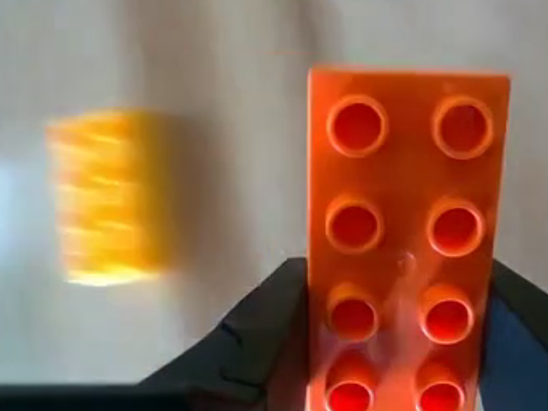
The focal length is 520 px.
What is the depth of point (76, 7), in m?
0.226
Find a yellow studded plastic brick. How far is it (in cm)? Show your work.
Position in the image: (107, 155)
Endpoints: (102, 113), (121, 282)
Size in the image = sqrt((121 - 102)^2 + (282 - 113)^2) = 170 px
Actual size ≈ 6.3 cm
Distance from the camera = focal length * actual size / size in the image = 520 * 6.3 / 170 = 19.3 cm
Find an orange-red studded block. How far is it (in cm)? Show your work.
Position in the image: (408, 126)
Endpoints: (308, 242), (492, 248)
Size in the image = sqrt((492 - 308)^2 + (248 - 242)^2) = 184 px
Actual size ≈ 3.0 cm
Distance from the camera = focal length * actual size / size in the image = 520 * 3.0 / 184 = 8.5 cm
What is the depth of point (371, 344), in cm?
8.9
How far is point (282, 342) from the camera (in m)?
0.070
